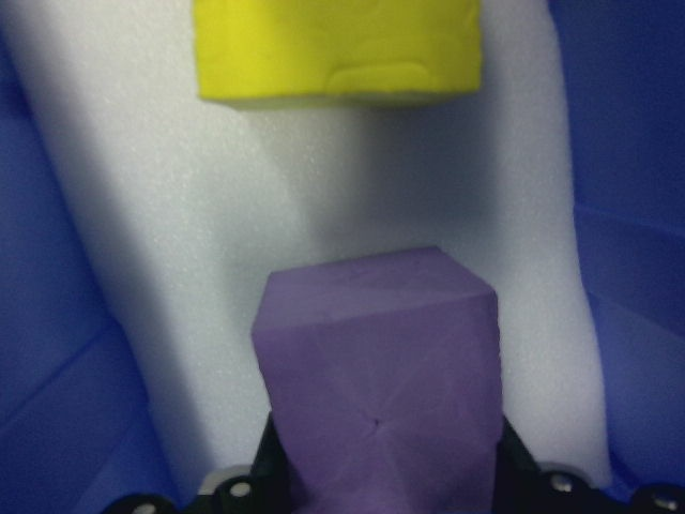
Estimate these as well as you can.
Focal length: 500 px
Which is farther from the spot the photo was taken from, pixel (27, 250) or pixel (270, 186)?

Pixel (270, 186)

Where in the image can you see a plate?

No plate in view, so I can't say.

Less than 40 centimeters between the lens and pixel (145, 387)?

Yep

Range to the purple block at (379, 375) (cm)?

Approx. 12.3 centimeters

